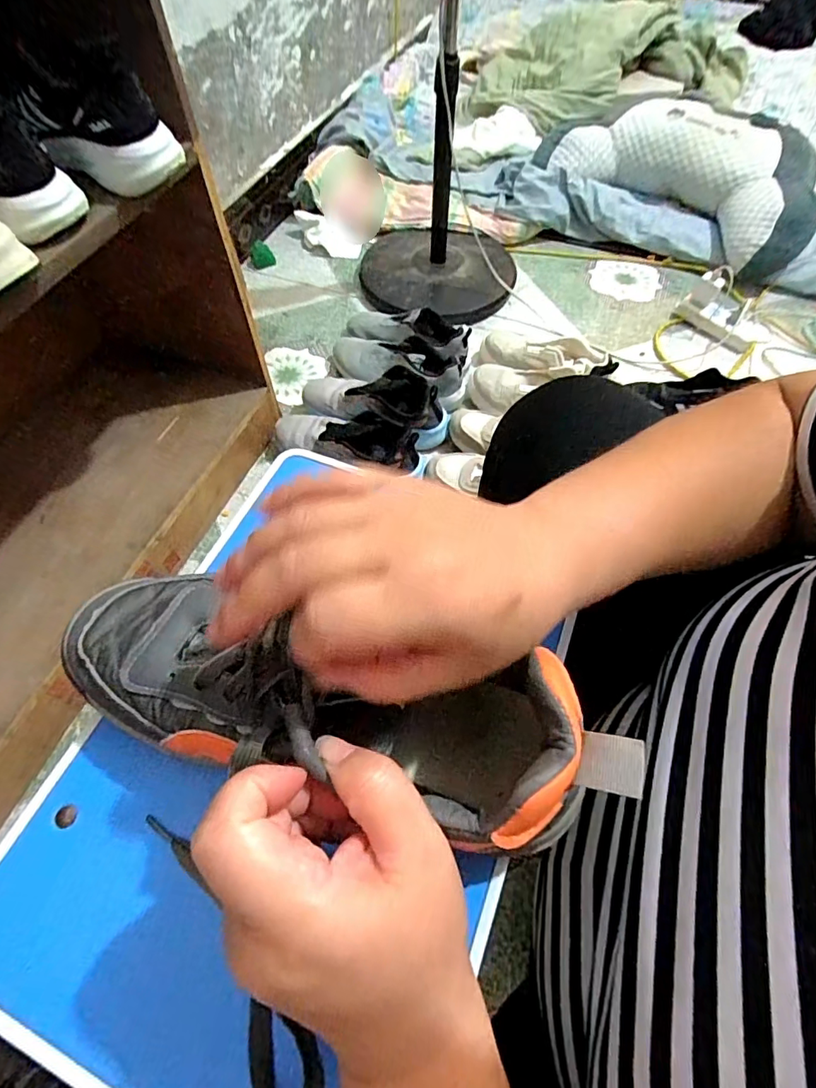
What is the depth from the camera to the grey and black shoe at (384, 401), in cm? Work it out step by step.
Edge pixels: (306, 384), (447, 433)
True span parallel to the image plane ≈ 27.5 cm
Span in pixels = √((447 − 306)² + (433 − 384)²) = 149 px
Focal length ≈ 500 px
Distance from the camera = focal length × true span ÷ span in pixels = 500 × 27.5 ÷ 149 = 92.3 cm
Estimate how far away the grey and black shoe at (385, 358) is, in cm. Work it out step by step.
Edge pixels: (332, 352), (462, 380)
True span parallel to the image plane ≈ 26.7 cm
Span in pixels = √((462 − 332)² + (380 − 352)²) = 133 px
Distance from the camera = focal length × true span ÷ span in pixels = 500 × 26.7 ÷ 133 = 100.4 cm
